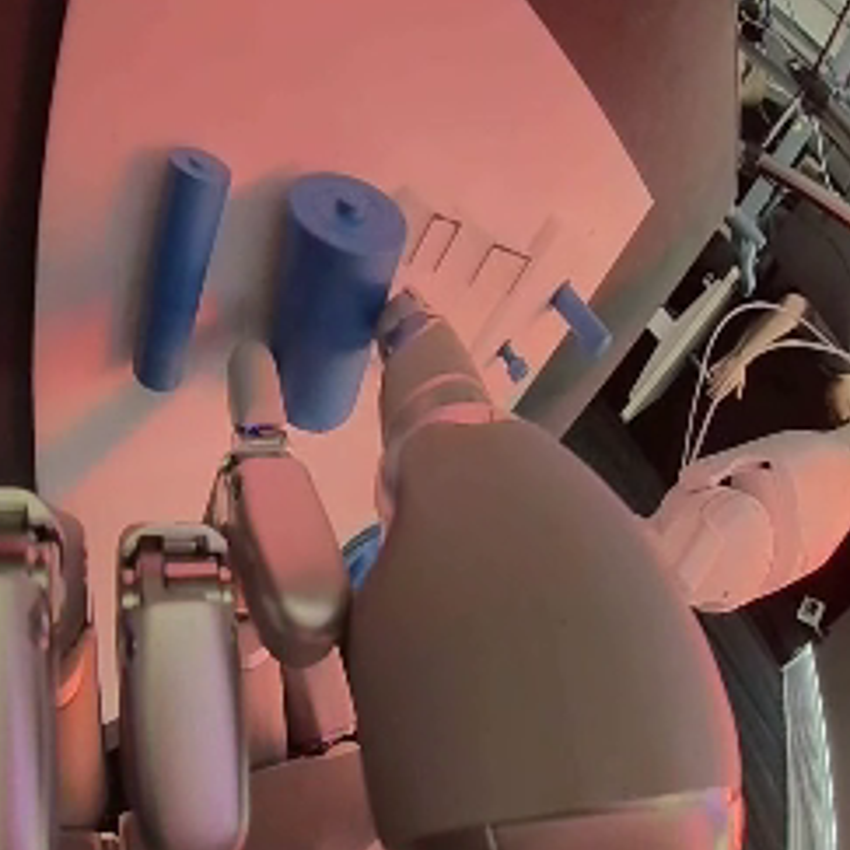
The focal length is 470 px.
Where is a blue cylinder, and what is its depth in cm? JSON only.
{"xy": [344, 236], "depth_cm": 11.1}
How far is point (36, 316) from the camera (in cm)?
9.5
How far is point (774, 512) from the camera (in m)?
0.320
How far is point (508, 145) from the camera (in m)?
0.163
